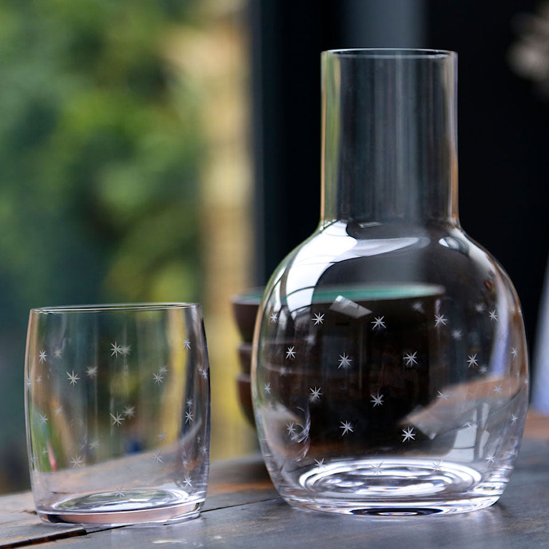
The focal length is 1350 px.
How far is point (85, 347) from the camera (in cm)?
50.4
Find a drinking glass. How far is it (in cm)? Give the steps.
Pixel: (117, 413)
Edge pixels: (115, 305), (119, 522)
Span in pixels = √((119 − 115)² + (522 − 305)²) = 217 px
Physical span ≈ 8.3 cm
Distance from the camera = focal length × physical span / span in pixels = 1350 × 8.3 / 217 = 51.6 cm
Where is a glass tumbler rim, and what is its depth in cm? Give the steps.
Pixel: (114, 308)
Edge pixels: (30, 310), (200, 305)
Span in pixels = √((200 − 30)² + (310 − 305)²) = 170 px
Physical span ≈ 6.5 cm
Distance from the camera = focal length × physical span / span in pixels = 1350 × 6.5 / 170 = 51.6 cm
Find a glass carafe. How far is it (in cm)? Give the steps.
Pixel: (389, 313)
Edge pixels: (389, 49), (389, 512)
Span in pixels = 512 − 49 = 463 px
Physical span ≈ 18.3 cm
Distance from the camera = focal length × physical span / span in pixels = 1350 × 18.3 / 463 = 53.4 cm
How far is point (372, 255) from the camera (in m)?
0.534
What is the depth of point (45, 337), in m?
0.514
